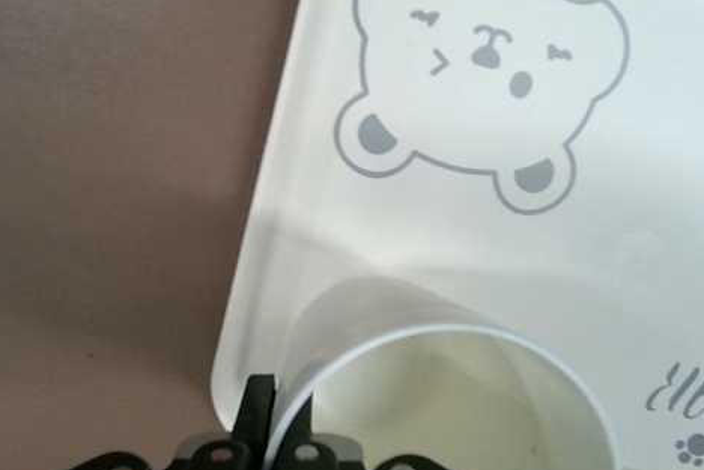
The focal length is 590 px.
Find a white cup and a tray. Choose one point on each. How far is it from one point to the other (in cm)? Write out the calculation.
White cup: at (408, 375), depth ≈ 20.2 cm
Tray: at (531, 116), depth ≈ 21.7 cm
Difference across the image ≈ 10.4 cm
Depth difference = 21.7 − 20.2 = 1.5 cm
Straight-line distance = √(difference across the image² + depth difference²) = √(10.4² + 1.5²) = 10.5 cm
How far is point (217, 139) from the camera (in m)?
0.216
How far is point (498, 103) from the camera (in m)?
0.215
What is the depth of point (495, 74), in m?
0.213
